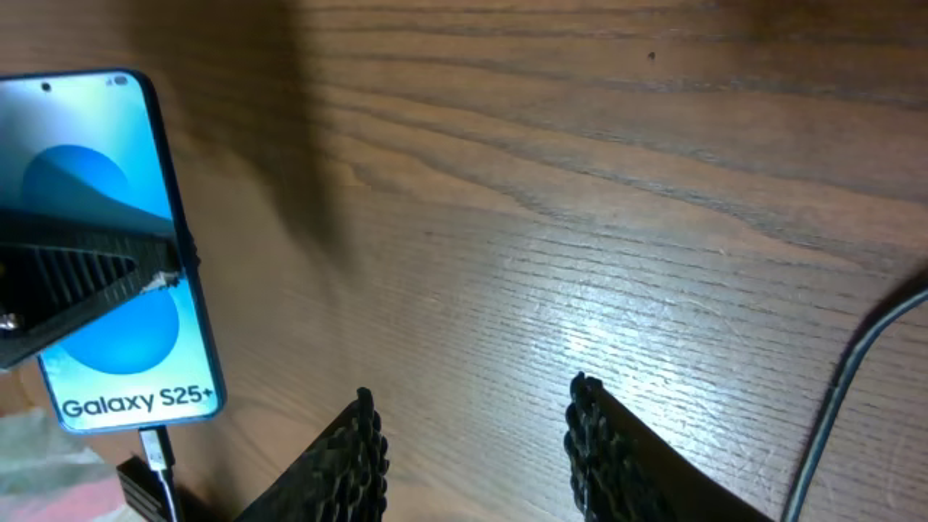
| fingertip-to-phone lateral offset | Left: 15 cm. |
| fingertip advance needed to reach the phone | 10 cm. |
